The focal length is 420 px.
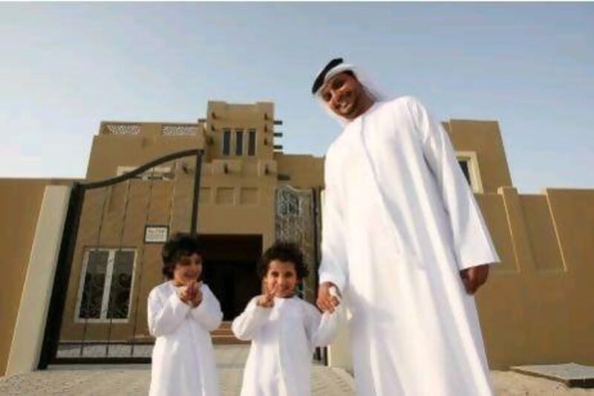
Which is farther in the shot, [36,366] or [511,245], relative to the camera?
[511,245]

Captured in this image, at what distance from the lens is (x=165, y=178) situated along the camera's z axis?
14.8 m

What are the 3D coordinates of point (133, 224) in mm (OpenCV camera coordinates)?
(-4804, 784, 12359)

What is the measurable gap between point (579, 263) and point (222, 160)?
416 inches

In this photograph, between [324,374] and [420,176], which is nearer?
[420,176]

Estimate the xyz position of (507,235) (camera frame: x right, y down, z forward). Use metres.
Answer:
(3.36, 0.60, 6.73)

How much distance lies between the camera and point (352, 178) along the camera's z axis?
2.20 m

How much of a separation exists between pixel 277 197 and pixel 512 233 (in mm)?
8171

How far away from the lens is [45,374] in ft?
16.2

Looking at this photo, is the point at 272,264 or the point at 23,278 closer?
the point at 272,264

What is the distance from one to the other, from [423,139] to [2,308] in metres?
6.14

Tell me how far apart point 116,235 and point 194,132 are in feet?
19.5

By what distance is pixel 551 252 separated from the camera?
22.0 ft

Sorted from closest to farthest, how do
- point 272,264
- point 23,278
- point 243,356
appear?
point 272,264, point 23,278, point 243,356

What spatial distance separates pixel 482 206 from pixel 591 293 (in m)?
2.05

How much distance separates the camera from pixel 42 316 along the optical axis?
17.5ft

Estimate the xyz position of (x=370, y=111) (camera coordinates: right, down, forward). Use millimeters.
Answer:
(400, -471, 2303)

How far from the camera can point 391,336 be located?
5.86 ft

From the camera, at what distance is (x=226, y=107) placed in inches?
715

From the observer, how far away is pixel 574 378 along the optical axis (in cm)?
494

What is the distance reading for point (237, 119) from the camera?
17.9 metres

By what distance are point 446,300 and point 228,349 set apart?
8.10m

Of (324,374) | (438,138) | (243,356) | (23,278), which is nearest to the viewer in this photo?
(438,138)
